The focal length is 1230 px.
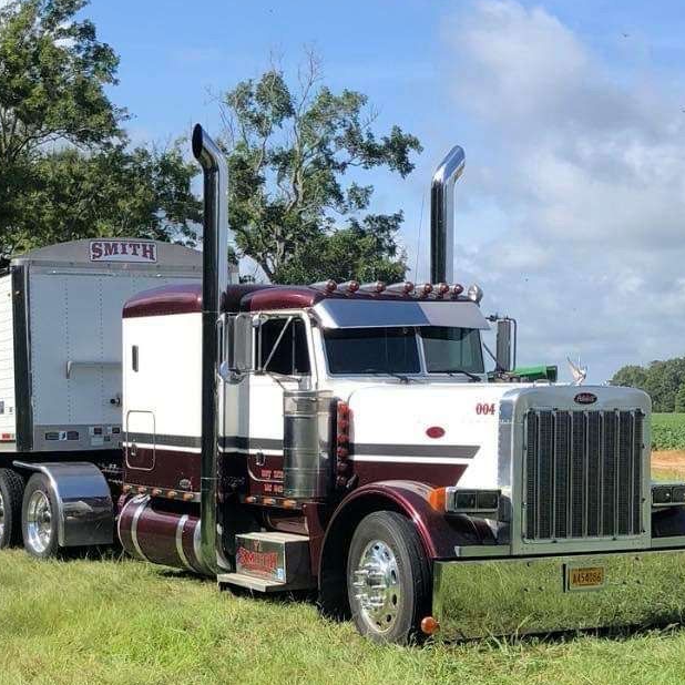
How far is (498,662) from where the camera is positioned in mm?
7553

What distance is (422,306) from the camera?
9.99 m

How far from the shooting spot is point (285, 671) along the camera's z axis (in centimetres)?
729

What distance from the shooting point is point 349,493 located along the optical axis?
8941 millimetres

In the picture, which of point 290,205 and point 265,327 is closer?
point 265,327

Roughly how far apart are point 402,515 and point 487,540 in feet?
1.94

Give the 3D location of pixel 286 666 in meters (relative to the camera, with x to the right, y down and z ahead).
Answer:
(-0.34, 1.95, 7.41)

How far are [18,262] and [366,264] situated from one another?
19.3m

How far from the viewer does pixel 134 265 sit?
13.7m

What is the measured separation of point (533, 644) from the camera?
8.06 m

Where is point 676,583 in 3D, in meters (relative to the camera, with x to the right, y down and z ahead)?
(2.27, 1.64, 8.40)

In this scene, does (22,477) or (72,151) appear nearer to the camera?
(22,477)

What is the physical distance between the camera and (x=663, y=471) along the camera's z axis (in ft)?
128

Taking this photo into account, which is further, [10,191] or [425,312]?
[10,191]

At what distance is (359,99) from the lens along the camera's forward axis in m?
34.5

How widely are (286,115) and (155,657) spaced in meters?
28.8

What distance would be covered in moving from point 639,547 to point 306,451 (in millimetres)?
2477

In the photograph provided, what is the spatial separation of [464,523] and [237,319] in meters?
2.61

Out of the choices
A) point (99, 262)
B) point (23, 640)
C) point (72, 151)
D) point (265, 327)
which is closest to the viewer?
point (23, 640)

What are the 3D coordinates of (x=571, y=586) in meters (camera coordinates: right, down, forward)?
(1.48, 1.58, 8.00)

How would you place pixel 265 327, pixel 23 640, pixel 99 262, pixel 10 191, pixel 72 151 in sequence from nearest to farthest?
pixel 23 640 → pixel 265 327 → pixel 99 262 → pixel 10 191 → pixel 72 151

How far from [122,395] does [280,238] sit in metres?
21.1

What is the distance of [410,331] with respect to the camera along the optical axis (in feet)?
32.5
